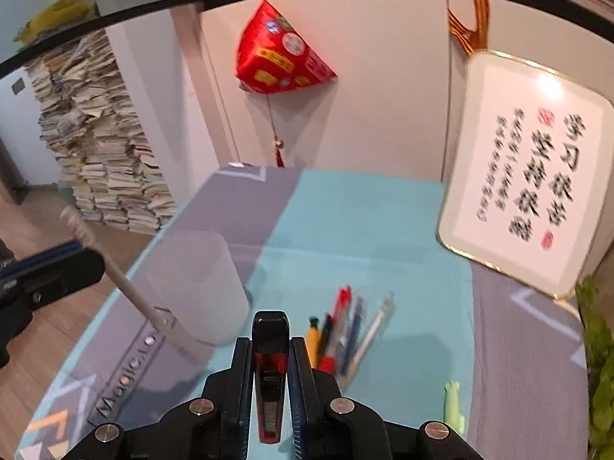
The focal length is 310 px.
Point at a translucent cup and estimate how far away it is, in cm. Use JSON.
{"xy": [191, 271], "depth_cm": 28.5}
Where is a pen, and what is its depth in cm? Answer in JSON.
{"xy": [387, 307], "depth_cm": 29.6}
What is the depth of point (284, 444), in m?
0.23
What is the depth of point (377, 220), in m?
0.38
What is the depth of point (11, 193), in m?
2.37
